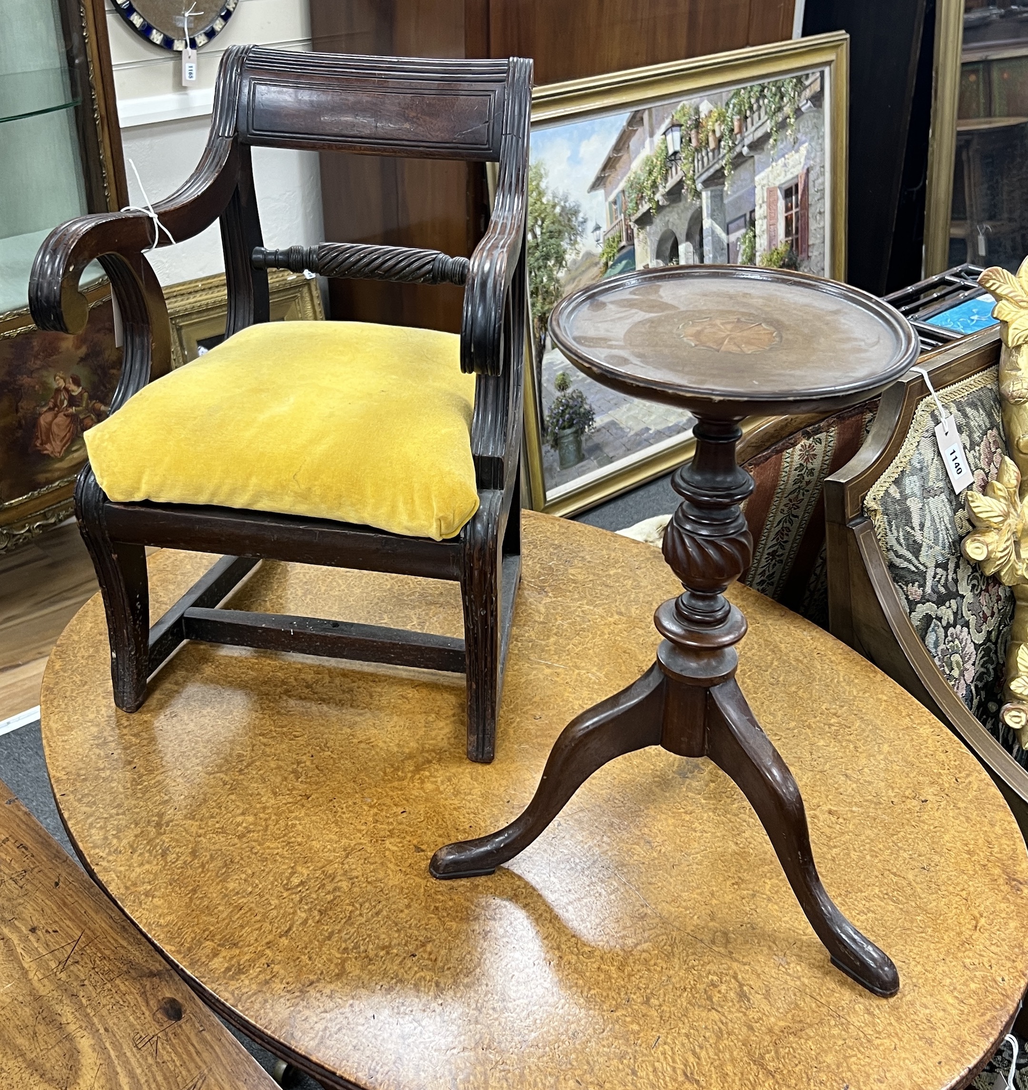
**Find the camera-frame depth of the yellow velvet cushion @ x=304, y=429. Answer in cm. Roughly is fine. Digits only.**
141

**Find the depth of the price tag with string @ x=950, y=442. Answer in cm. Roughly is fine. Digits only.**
160

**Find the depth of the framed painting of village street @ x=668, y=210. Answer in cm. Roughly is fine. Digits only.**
233

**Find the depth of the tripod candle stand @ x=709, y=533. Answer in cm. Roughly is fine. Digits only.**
125

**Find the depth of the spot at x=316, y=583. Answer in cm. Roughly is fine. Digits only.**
176

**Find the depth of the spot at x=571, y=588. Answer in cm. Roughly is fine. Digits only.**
174

